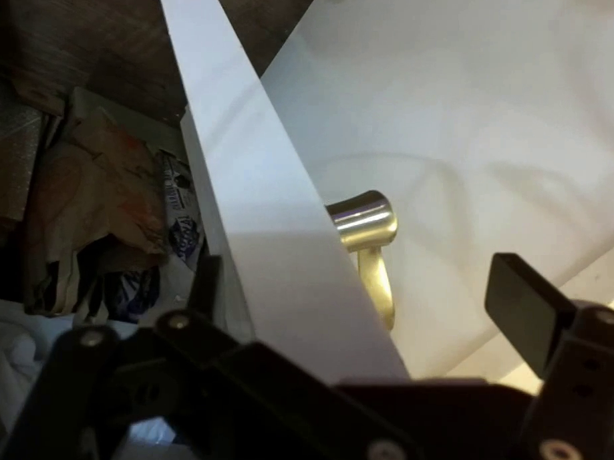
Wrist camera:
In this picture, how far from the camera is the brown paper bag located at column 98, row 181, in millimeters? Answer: Maybe 822 mm.
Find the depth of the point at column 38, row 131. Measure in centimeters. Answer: 94.7 cm from the camera.
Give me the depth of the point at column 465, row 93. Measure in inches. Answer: It's roughly 27.8 in from the lens.
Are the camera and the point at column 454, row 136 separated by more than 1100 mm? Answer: no
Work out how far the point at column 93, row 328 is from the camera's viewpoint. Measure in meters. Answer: Depth: 0.105 m.
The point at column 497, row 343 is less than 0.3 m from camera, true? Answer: no
